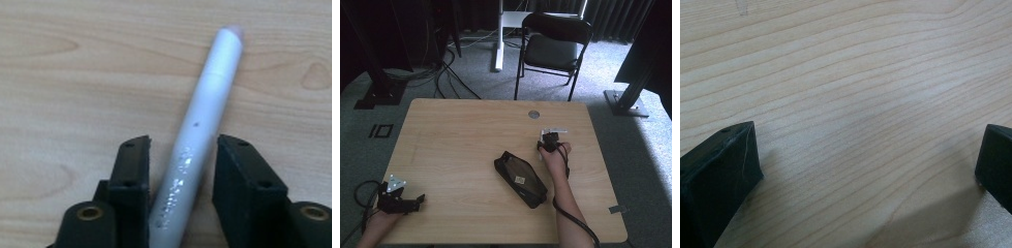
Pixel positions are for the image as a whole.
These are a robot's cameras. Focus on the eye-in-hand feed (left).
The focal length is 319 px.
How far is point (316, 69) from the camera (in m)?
0.132
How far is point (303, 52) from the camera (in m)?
0.136
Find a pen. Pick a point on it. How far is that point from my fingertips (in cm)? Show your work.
Where the fingertips would meet: at (176, 168), depth ≈ 11.2 cm
Pen: at (192, 171), depth ≈ 9.7 cm
Forward = object depth - fingertip depth = 9.7 - 11.2 = -1.5 cm
Right of the fingertips ≈ 0.4 cm
Down from the fingertips ≈ 0.0 cm
Straight-line distance = √(forward² + right² + down²) = √((-1.5)² + 0.4² + 0.0²) = 1.6 cm
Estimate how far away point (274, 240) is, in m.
0.074
